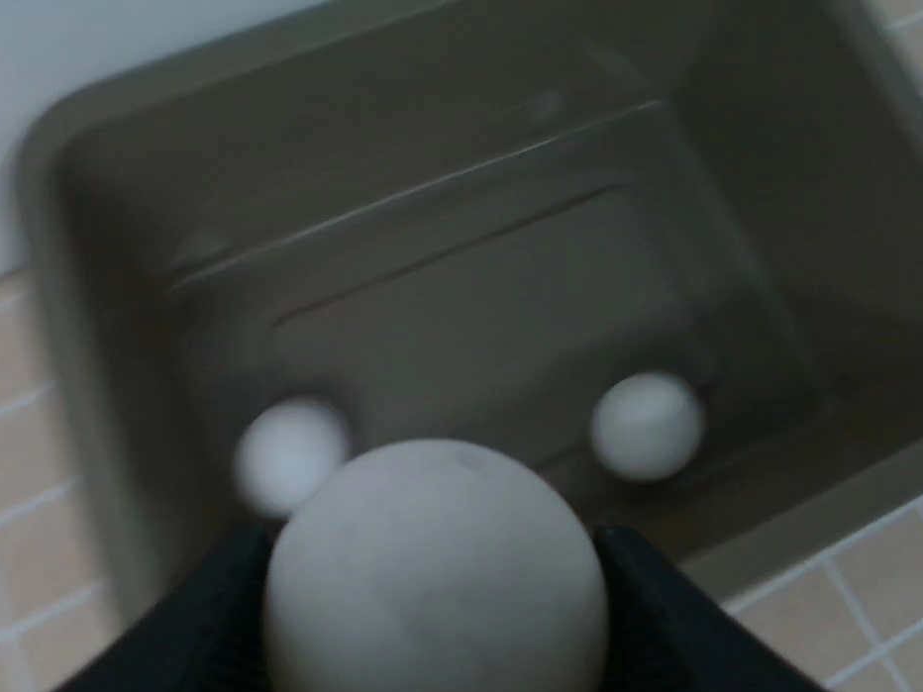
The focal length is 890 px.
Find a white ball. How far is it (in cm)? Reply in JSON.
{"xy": [436, 605], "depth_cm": 8.4}
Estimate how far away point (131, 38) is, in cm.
29.4
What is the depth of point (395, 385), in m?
0.360
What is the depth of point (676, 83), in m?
0.408
